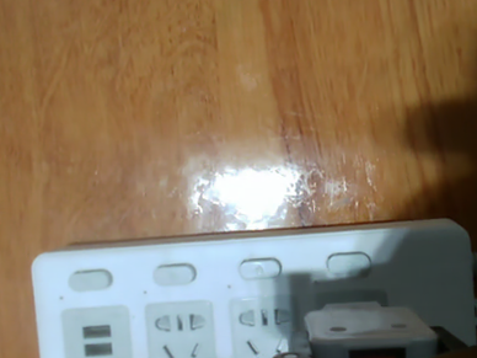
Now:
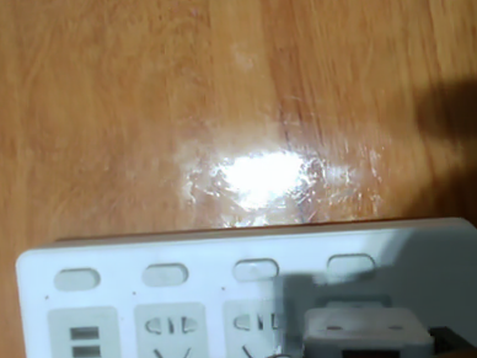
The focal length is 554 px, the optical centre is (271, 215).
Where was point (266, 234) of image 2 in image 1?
[269, 235]
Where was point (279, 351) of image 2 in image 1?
[285, 347]
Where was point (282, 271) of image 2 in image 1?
[284, 269]
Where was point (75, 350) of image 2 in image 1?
[88, 348]
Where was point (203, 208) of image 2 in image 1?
[209, 217]
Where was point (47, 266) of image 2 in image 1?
[62, 268]
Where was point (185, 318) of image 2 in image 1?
[193, 315]
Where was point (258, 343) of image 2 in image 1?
[262, 338]
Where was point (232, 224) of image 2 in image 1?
[237, 229]
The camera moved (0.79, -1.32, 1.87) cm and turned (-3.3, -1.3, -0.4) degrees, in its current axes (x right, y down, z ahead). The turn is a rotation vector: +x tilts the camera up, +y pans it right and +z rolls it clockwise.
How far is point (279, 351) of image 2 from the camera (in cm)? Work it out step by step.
Same point in image 1: (285, 347)
Lens distortion: small
With the camera's turn undone = (285, 347) rotated by (3.3, 1.3, 0.4) degrees = (297, 314)
Disparity in y = 314 - 351 = -37 px
Pixels from centre = 314 - 215 = 99 px
Depth = (focal length * move down - pixels from centre * move ahead) / disparity = (554 * (-1.32) - 99 * 1.87) / (-37) = (-731.28 - 185.13) / (-37) = -916.41 / (-37) = 24.8 cm
